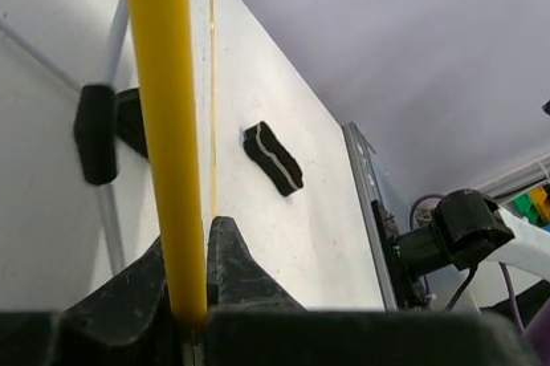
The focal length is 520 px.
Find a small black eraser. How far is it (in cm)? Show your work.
Pixel: (261, 143)
Edge pixels: (249, 129), (296, 189)
Size in pixels = sqrt((296 - 249)**2 + (189 - 129)**2) = 76 px
Actual size ~ 7.3 cm
Depth = focal length * actual size / size in pixels = 520 * 7.3 / 76 = 49.9 cm
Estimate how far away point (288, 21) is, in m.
0.810
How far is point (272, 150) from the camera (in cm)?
48.2
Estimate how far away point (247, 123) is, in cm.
51.2
